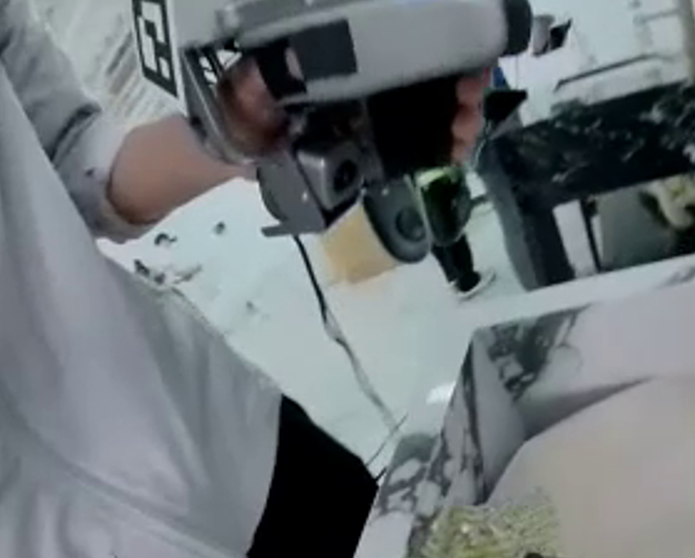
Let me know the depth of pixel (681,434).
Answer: 178 mm
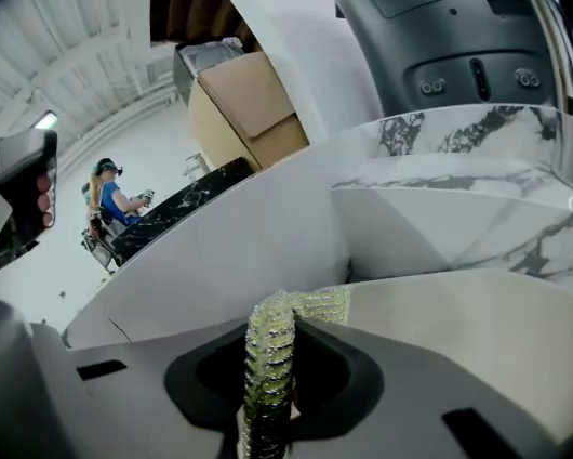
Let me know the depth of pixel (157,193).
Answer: 2504 mm
